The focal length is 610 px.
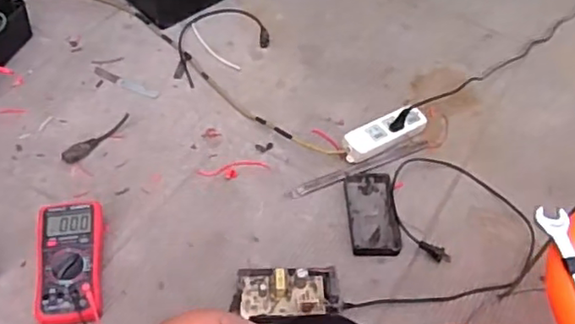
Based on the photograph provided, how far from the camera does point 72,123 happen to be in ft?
3.63

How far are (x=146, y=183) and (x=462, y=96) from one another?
630 mm

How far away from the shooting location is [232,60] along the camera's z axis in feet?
4.04

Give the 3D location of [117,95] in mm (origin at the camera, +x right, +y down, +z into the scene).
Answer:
(-318, -125, 1154)

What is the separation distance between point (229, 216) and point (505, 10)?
2.886 feet

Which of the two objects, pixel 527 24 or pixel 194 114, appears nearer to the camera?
pixel 194 114

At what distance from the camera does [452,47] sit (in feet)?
4.26

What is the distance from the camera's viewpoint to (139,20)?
50.55 inches

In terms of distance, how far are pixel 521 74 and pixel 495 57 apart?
0.258ft

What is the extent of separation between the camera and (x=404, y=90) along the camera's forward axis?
1213 mm

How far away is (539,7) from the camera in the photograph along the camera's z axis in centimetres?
145.1

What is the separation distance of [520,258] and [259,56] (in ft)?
2.07

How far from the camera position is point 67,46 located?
4.047ft

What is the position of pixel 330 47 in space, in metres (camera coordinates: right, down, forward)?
(0.089, -0.239, 1.279)

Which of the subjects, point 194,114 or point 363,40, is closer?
point 194,114

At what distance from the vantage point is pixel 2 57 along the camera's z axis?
1171 millimetres

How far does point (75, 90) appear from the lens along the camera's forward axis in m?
1.16

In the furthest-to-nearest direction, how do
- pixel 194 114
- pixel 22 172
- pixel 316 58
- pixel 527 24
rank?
pixel 527 24, pixel 316 58, pixel 194 114, pixel 22 172

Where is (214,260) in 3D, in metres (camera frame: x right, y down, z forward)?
(-0.112, 0.152, 0.945)

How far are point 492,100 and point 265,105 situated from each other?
446mm

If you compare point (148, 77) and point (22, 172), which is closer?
point (22, 172)

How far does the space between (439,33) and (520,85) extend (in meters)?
0.21

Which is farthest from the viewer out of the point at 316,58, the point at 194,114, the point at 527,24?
the point at 527,24
